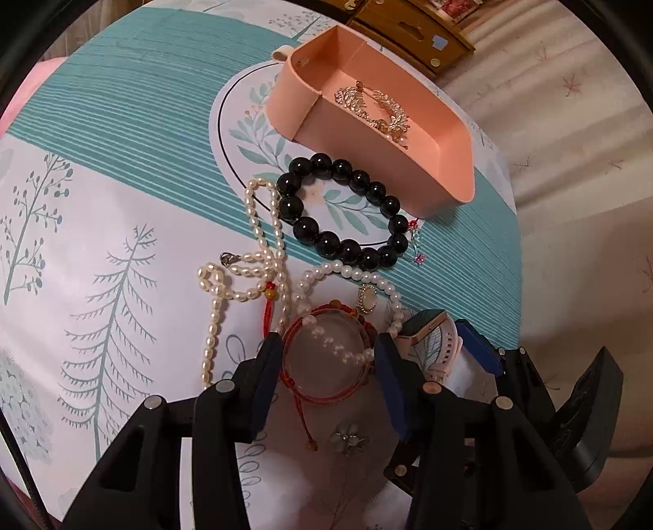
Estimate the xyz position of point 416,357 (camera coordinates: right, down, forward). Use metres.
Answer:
(0.070, 0.062, 0.178)

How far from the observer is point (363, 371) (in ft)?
0.510

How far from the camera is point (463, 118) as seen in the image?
0.997ft

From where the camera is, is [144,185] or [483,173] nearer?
[144,185]

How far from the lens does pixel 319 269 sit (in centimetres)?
15.2

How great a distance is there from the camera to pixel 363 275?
163 mm

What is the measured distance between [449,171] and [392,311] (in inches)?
6.01

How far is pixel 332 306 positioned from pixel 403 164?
103 mm

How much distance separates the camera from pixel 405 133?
21.3 cm

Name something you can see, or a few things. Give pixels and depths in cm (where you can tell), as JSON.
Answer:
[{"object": "red cord bangle", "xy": [326, 354]}, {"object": "pink tray", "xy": [445, 162], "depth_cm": 21.9}, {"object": "pearl brooch", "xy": [366, 298], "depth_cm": 16.3}, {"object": "flower brooch", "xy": [349, 438], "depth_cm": 14.5}, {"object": "pink smartwatch", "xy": [429, 330], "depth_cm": 15.3}, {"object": "gold necklace", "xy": [373, 108]}]

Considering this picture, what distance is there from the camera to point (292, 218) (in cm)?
14.2

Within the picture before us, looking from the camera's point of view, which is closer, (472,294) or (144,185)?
(144,185)

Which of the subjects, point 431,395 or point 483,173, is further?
point 483,173

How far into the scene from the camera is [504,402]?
0.061m

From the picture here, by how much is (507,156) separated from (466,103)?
0.191 meters

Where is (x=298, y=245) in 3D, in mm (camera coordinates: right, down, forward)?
(-16, -19, 150)

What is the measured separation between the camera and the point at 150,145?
0.115 m

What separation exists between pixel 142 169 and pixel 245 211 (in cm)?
7.4
